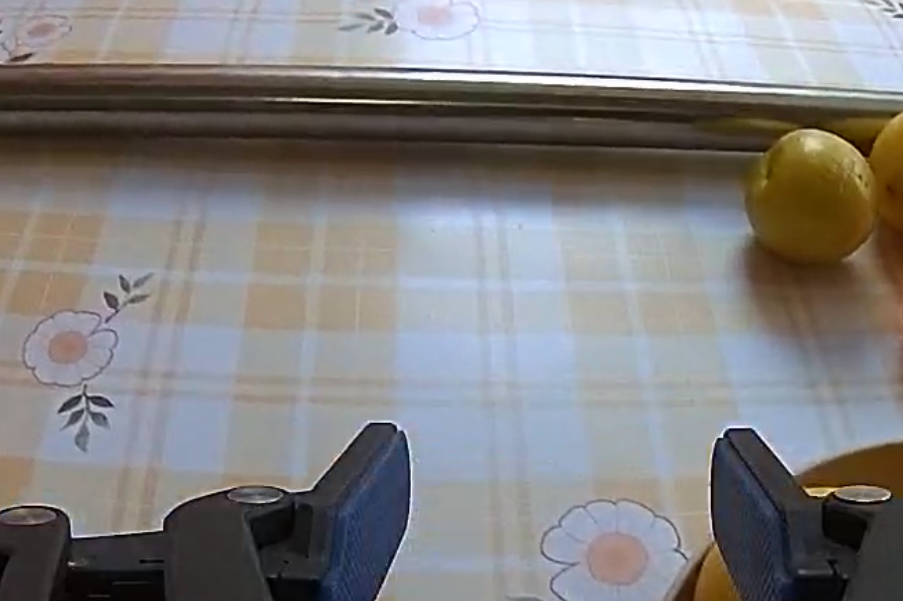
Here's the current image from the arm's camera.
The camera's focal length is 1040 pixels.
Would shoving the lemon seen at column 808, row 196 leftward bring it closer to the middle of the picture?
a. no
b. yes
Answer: b
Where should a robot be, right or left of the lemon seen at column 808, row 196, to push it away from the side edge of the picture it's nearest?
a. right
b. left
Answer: a
